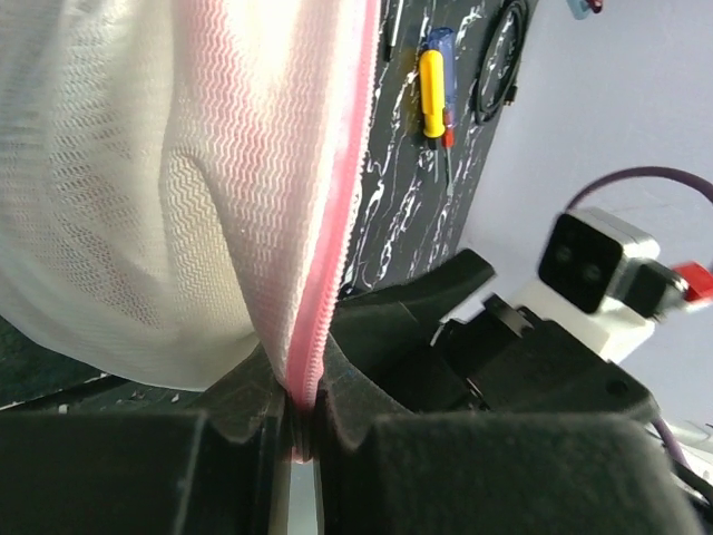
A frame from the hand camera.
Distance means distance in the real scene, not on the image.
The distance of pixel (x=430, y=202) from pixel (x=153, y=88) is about four hundred eighty-three millimetres.
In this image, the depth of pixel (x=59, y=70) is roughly ninety-eight millimetres.
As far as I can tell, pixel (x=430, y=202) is five hundred sixty-four millimetres from the camera.
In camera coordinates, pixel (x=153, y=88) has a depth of ninety-nine millimetres.
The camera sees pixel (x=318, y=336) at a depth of ninety-one millimetres.
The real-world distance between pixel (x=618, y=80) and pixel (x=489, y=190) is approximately two hundred fourteen millimetres.
